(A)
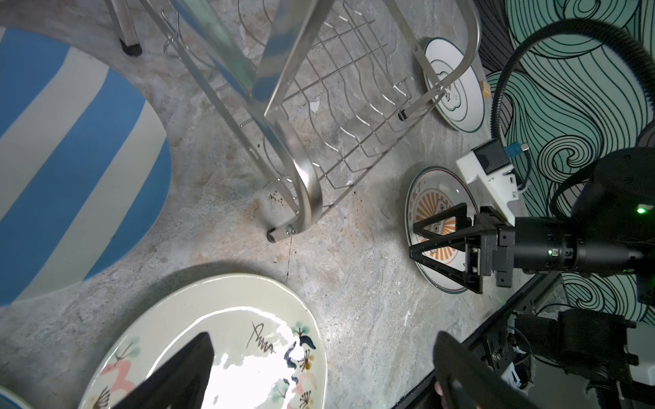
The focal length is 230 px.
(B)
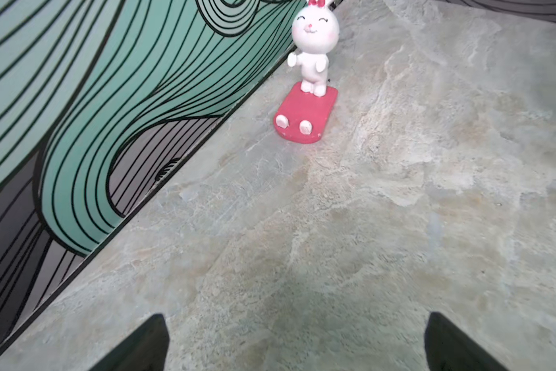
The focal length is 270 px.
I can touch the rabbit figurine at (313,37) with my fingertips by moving 1.8 cm right, 7.9 cm up and 19.7 cm forward.
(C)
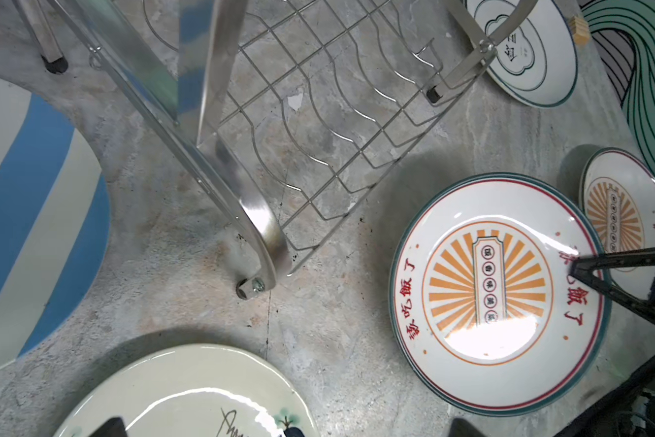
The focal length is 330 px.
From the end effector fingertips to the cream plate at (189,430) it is 18.3 cm.
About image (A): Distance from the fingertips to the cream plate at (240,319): 16.5 cm.
